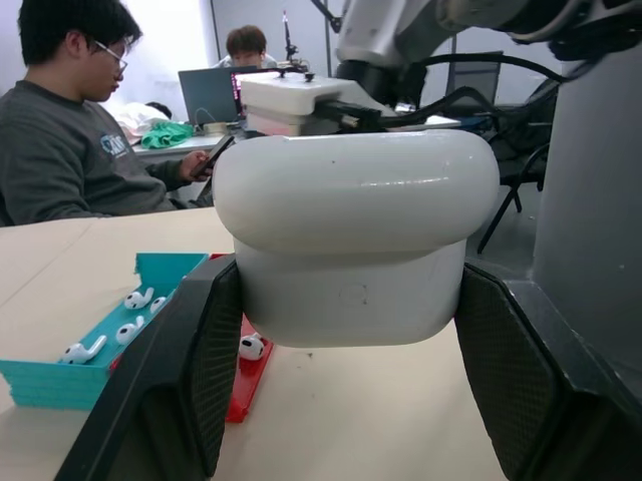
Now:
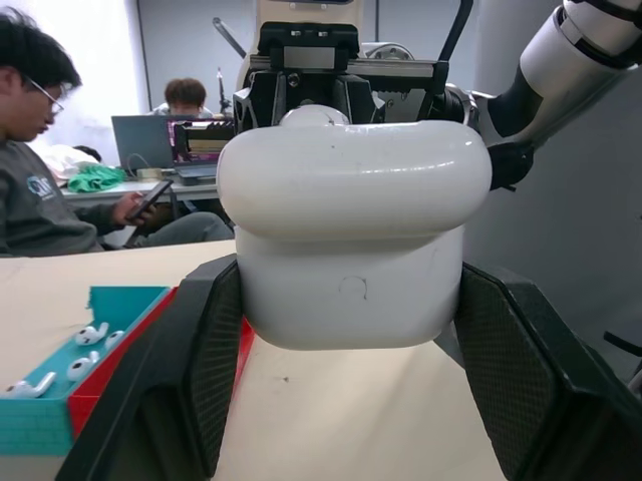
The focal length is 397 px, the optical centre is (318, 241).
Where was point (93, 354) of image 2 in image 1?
[139, 318]
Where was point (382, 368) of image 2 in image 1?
[413, 351]
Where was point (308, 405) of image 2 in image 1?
[329, 386]
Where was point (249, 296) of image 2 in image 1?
on the gripper
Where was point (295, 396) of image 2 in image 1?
[318, 375]
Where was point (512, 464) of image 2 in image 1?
on the gripper
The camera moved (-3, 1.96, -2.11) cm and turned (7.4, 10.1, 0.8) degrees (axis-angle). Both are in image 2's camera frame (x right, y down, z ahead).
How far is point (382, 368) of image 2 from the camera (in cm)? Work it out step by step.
Match in image 1: (413, 351)
Lens distortion: small
Without the rotation = (413, 351) rotated by (-7.4, -10.1, -0.8) degrees = (346, 404)
Disparity in x = 346 - 382 = -36 px
Pixels from centre = 346 - 318 = 28 px
Depth = (focal length * move right - pixels from centre * move ahead) / disparity = (397 * (-3) - 28 * (-2.11)) / (-36) = (-1191 - (-59.08)) / (-36) = -1131.92 / (-36) = 31.4 cm
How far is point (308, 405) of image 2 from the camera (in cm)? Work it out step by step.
Match in image 1: (329, 386)
Lens distortion: small
Without the rotation = (329, 386) rotated by (-7.4, -10.1, -0.8) degrees = (260, 450)
Disparity in x = 260 - 308 = -48 px
Pixels from centre = 260 - 318 = -58 px
Depth = (focal length * move right - pixels from centre * move ahead) / disparity = (397 * (-3) - (-58) * (-2.11)) / (-48) = (-1191 - 122.38) / (-48) = -1313.38 / (-48) = 27.4 cm
